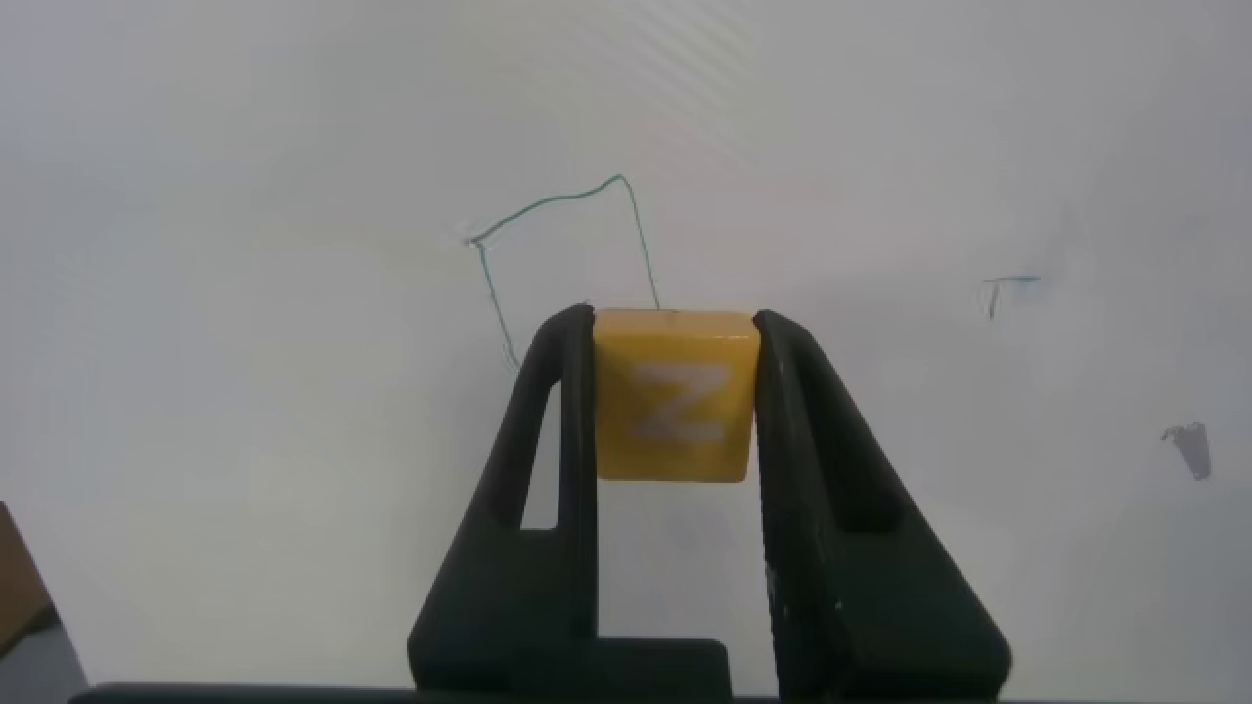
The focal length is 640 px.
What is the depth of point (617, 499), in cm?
22.6
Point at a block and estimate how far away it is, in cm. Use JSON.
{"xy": [675, 354], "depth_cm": 11.2}
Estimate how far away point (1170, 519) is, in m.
0.251
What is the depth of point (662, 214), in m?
0.188
